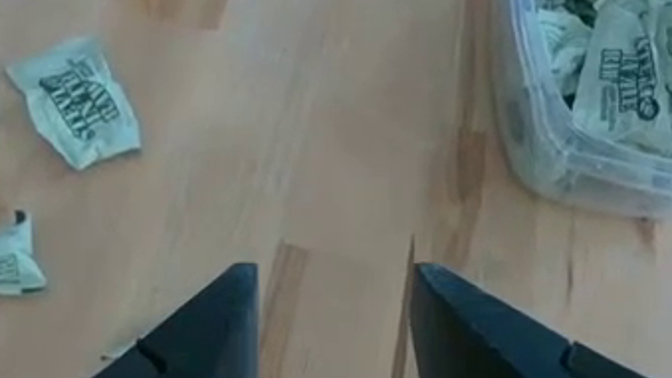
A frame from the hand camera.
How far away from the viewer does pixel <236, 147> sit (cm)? approximately 22.5 centimetres
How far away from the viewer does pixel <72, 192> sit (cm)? approximately 20.5 centimetres
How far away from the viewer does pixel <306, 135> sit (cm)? approximately 23.2 centimetres
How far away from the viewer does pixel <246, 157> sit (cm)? approximately 22.4 centimetres
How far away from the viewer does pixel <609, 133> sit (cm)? approximately 20.8 centimetres
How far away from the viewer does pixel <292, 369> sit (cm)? approximately 19.3 centimetres
